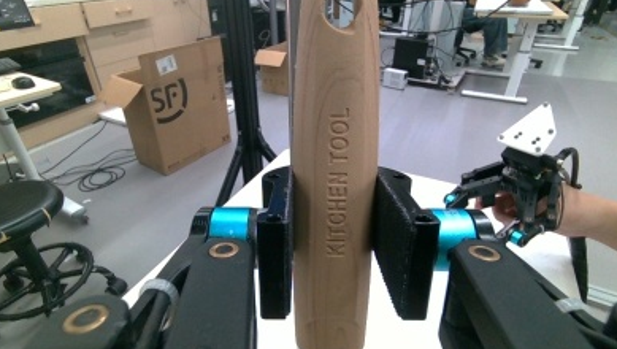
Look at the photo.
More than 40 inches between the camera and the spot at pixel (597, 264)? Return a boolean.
true
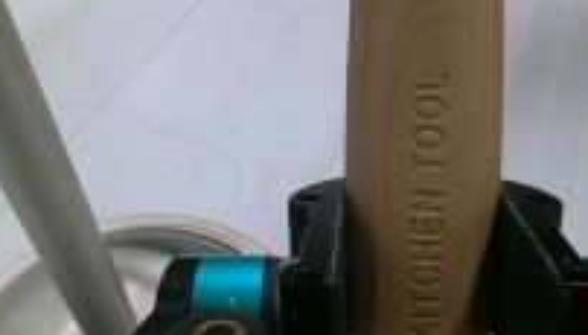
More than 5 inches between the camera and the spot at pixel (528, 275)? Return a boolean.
false
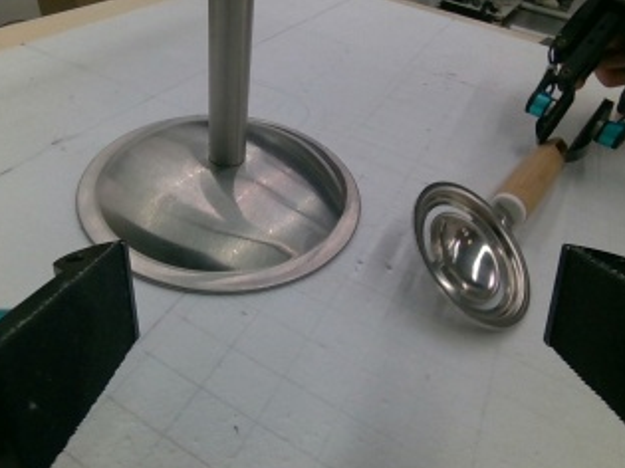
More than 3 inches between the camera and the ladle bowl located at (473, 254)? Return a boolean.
true
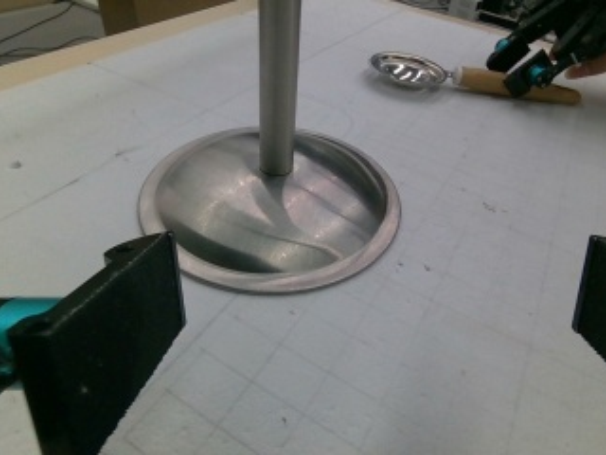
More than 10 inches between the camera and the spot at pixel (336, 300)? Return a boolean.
false
